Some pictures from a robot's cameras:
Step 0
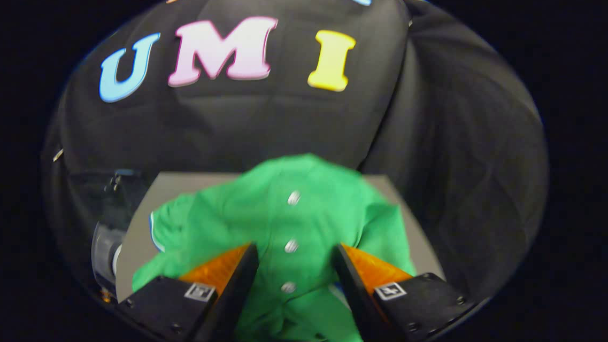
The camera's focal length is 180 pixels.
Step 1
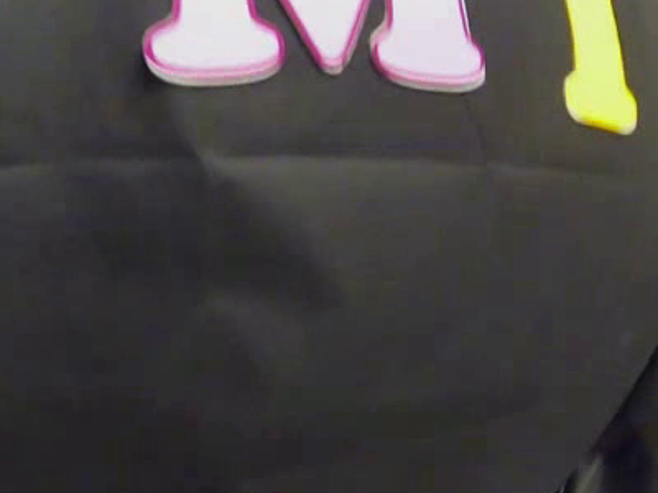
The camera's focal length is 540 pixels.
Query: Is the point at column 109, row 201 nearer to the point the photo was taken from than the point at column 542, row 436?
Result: yep
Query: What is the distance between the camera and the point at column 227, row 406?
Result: 505 millimetres
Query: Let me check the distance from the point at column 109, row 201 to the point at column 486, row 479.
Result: 723 millimetres
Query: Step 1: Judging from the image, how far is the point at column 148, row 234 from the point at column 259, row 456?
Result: 306 millimetres
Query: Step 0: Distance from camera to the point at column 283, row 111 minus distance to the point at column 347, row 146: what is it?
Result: -174 millimetres
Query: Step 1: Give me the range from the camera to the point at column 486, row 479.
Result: 763 millimetres
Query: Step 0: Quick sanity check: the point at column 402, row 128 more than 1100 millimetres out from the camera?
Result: nope
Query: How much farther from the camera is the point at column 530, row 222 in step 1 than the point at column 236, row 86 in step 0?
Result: 125 millimetres
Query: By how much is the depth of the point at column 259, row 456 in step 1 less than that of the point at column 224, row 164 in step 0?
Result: 113 millimetres
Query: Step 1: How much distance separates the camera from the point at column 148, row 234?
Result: 424 millimetres
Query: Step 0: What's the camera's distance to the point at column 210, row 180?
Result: 239 millimetres
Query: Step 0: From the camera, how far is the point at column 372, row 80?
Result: 596 millimetres
